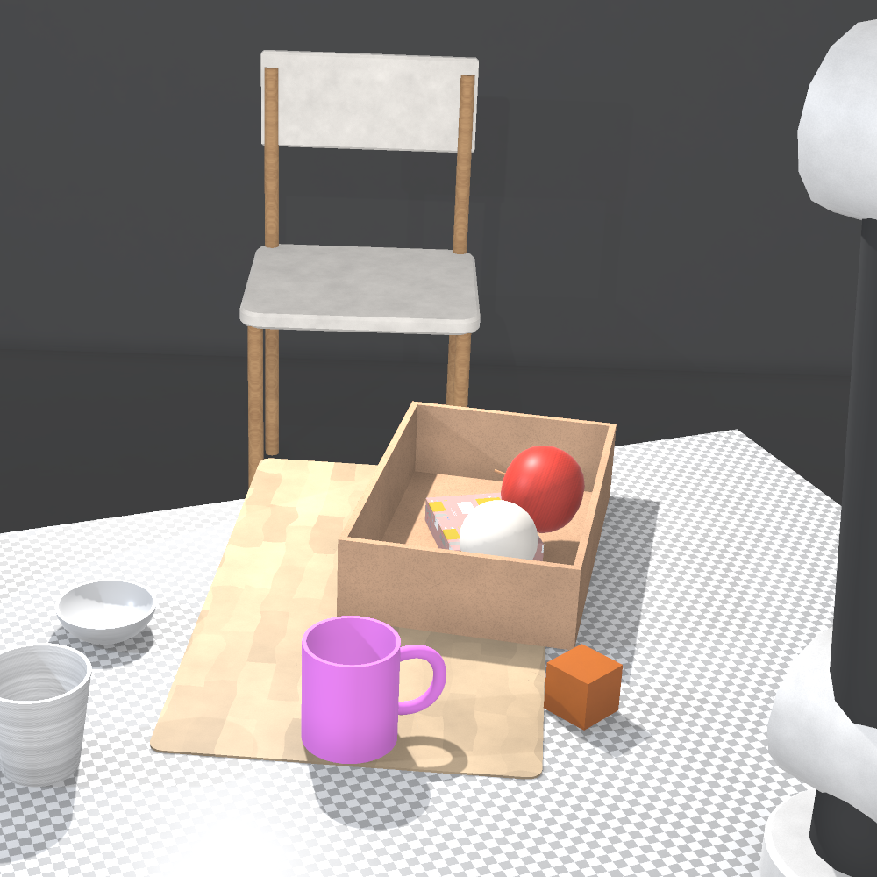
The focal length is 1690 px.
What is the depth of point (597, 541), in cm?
153.8
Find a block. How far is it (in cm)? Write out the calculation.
Pixel: (582, 687)
Edges: (546, 667), (618, 705)
Size in pixels = √((618 - 546)² + (705 - 667)²) = 81 px
Physical size ≈ 6.5 cm
Distance = focal length · physical size / size in pixels = 1690 · 6.5 / 81 = 135.6 cm
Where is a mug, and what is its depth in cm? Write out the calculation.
Pixel: (358, 695)
Edges: (302, 689), (442, 689)
Size in pixels = 442 - 302 = 140 px
Physical size ≈ 10.7 cm
Distance = focal length · physical size / size in pixels = 1690 · 10.7 / 140 = 129.2 cm
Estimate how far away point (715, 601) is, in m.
1.473
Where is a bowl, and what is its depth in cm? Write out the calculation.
Pixel: (105, 610)
Edges: (55, 611), (153, 611)
Size in pixels = 153 - 55 = 98 px
Physical size ≈ 8.1 cm
Distance = focal length · physical size / size in pixels = 1690 · 8.1 / 98 = 139.7 cm
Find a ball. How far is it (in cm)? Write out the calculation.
Pixel: (499, 531)
Edges: (462, 523), (536, 532)
Size in pixels = √((536 - 462)² + (532 - 523)²) = 75 px
Physical size ≈ 6.3 cm
Distance = focal length · physical size / size in pixels = 1690 · 6.3 / 75 = 142.0 cm
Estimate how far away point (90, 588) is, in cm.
140.6
